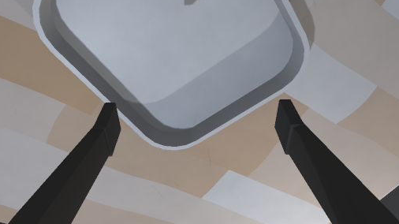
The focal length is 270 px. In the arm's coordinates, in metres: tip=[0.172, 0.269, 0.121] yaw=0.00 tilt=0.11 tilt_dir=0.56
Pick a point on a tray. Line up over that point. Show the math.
Tray: at (173, 32)
Spot straight below the gripper: (182, 42)
Error right in the picture ≈ -0.007 m
Error up in the picture ≈ 0.009 m
Picture right, in the arm's axes = (cos(yaw), sin(yaw)) = (cos(0.00), sin(0.00)) = (1.000, 0.000)
Picture up, in the arm's axes = (-sin(yaw), cos(yaw)) = (0.000, 1.000)
Move = error right * picture right + error up * picture up = -0.007 * (1.000, 0.000) + 0.009 * (0.000, 1.000) = (-0.007, 0.009) m
New position = tip + move = (0.172, 0.269) + (-0.007, 0.009) = (0.165, 0.278) m
Length of the move = sqrt((-0.007)^2 + 0.009^2) = 0.011 m
Lined up before the move (within 0.02 m)? 0.011 < 0.02, so yes
